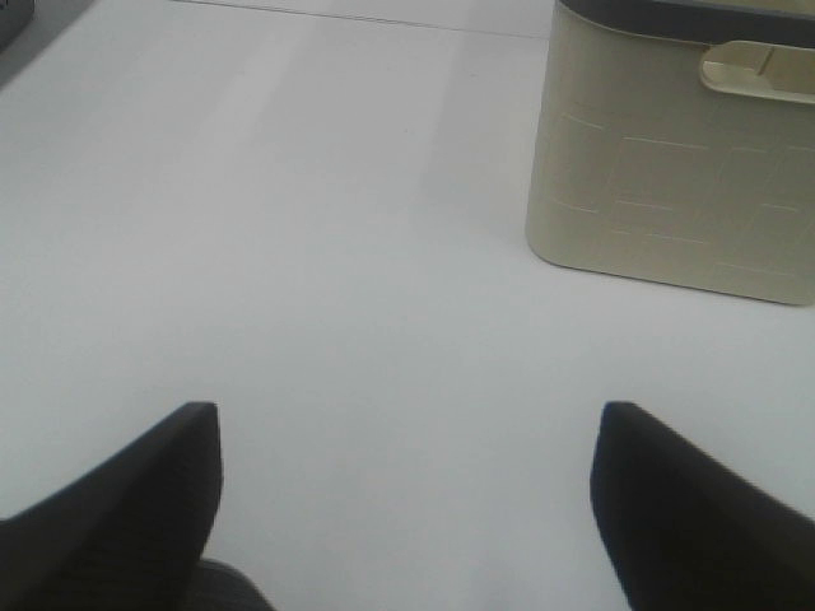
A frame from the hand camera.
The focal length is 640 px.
Query: How far ahead of your fingertips is the beige bin @ (x=661, y=191), counting only the way the gripper faces?
a. 10.8 inches b. 6.2 inches c. 3.5 inches d. 2.0 inches
Result: a
Query: Looking down from my wrist, is the beige bin @ (x=661, y=191) off to my left?
a. No b. Yes
Result: a
